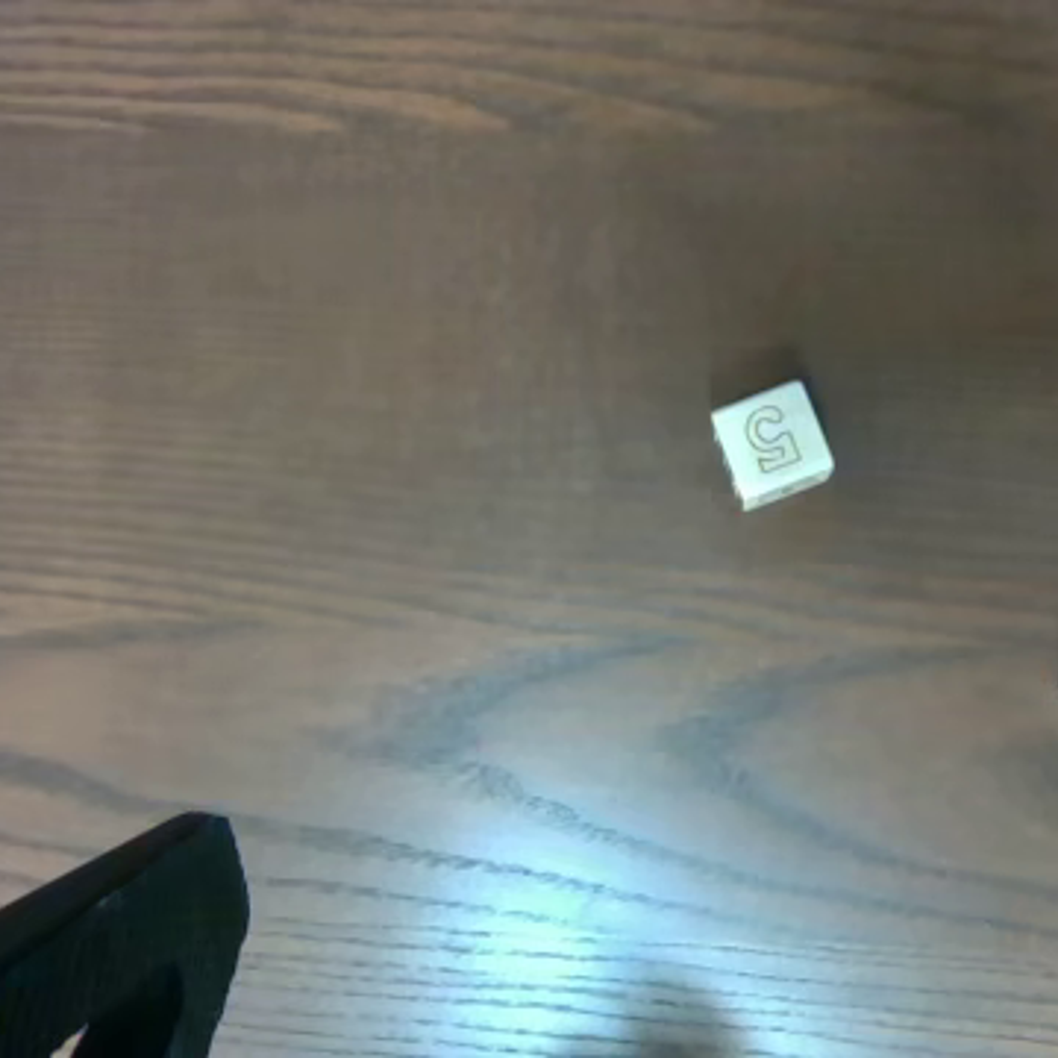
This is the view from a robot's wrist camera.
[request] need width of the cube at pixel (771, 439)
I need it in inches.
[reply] About 1.2in
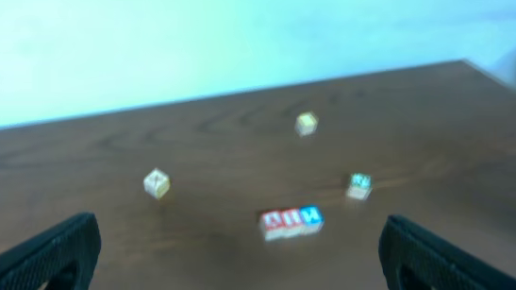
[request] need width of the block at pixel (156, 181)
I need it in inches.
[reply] About 1.5in
